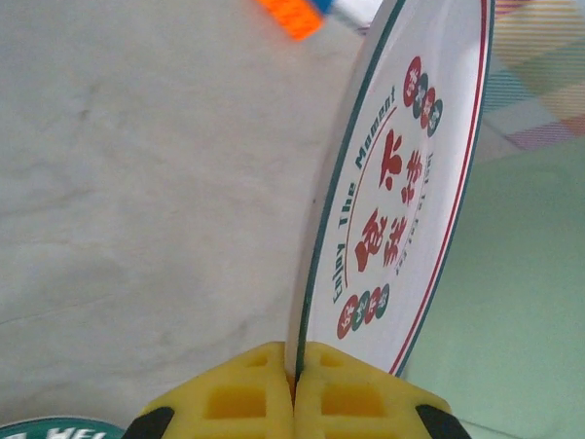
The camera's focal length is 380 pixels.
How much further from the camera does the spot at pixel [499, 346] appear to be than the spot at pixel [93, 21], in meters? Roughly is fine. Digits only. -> 0.10
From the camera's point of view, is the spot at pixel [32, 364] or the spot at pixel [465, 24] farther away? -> spot at pixel [32, 364]
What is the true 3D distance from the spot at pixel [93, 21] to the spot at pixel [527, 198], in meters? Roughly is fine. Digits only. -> 0.40
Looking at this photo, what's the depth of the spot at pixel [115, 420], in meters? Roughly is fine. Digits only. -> 0.24
